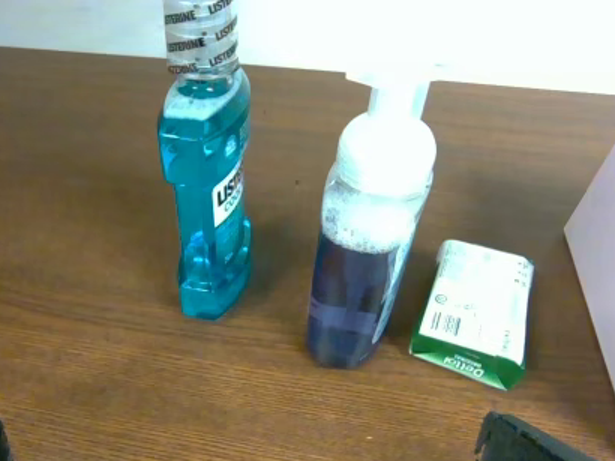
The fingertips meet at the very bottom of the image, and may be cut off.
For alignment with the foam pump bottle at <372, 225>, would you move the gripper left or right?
Hmm, right.
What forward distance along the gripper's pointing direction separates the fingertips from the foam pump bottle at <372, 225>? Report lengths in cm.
I'd say 12.2 centimeters.
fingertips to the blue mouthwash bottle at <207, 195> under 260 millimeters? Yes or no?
yes
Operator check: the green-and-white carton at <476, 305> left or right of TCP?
right
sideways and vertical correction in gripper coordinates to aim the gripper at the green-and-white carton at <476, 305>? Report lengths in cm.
It's 12.5 centimeters right and 6.4 centimeters down.
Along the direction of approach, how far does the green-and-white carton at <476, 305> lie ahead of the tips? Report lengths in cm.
16.4 centimeters forward.
